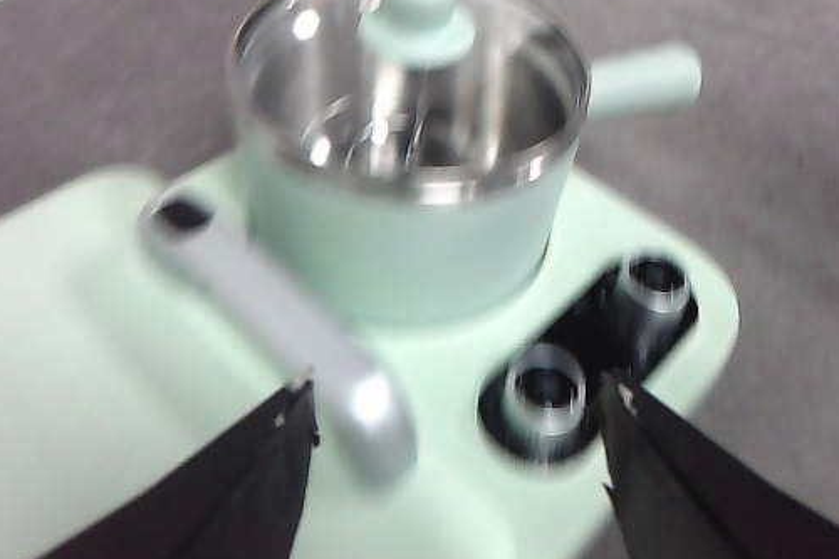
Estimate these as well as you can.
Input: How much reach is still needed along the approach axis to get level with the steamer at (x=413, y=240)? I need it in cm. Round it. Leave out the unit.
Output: 17
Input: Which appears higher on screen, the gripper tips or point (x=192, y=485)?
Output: the gripper tips
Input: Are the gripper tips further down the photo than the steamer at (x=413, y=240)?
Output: yes
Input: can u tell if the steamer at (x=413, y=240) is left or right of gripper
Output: left
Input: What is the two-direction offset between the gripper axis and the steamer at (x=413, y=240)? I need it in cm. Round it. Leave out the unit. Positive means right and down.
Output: (-2, 4)
